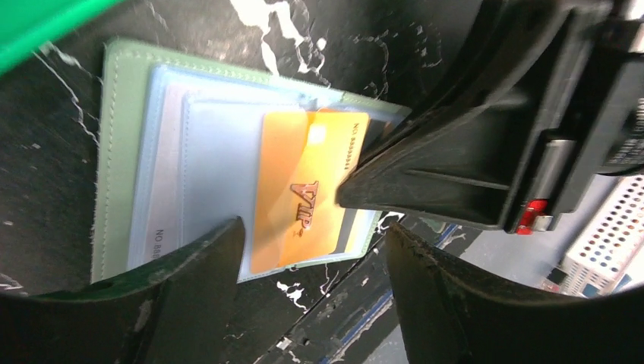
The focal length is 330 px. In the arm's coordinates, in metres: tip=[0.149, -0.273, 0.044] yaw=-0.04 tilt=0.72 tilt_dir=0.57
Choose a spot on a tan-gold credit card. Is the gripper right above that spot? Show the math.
Tan-gold credit card: at (311, 140)
Going straight down, the gripper lands at: (291, 208)
Offset right in the image ≈ 0.011 m
Offset up in the image ≈ 0.032 m
Image right, in the arm's axes = (cos(yaw), sin(yaw)) = (cos(-0.04), sin(-0.04)) = (0.999, -0.040)
Image up, in the arm's axes = (-sin(yaw), cos(yaw)) = (0.040, 0.999)
Move = offset right × image right + offset up × image up = 0.011 × (0.999, -0.040) + 0.032 × (0.040, 0.999) = (0.012, 0.032) m
Target = tip + move = (0.149, -0.273) + (0.012, 0.032) = (0.161, -0.241) m
Distance to move = √(0.012² + 0.032²) = 0.034 m
Lined up (within 0.02 m)? 0.034 ≥ 0.02, so no
